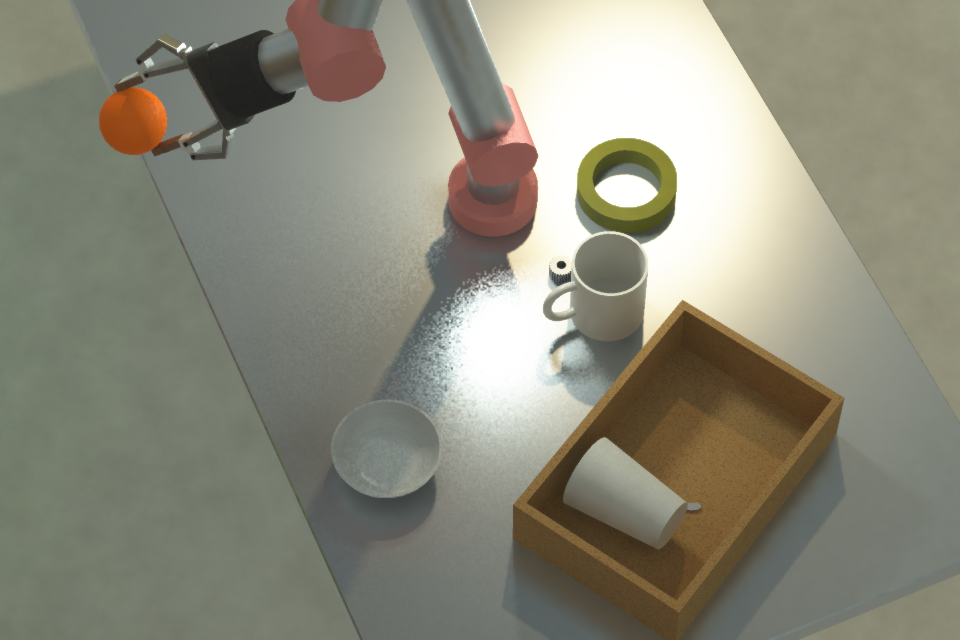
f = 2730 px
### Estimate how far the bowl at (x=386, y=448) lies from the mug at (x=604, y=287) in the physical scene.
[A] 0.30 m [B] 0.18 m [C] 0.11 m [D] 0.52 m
[A] 0.30 m

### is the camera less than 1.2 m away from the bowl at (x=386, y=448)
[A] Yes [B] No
[B] No

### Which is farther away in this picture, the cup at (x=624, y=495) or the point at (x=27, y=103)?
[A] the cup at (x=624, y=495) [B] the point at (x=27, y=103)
[B] the point at (x=27, y=103)

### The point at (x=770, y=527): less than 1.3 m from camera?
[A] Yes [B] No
[B] No

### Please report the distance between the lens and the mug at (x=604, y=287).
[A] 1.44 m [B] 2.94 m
[B] 2.94 m

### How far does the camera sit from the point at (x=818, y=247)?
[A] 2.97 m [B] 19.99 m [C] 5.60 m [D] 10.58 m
[A] 2.97 m

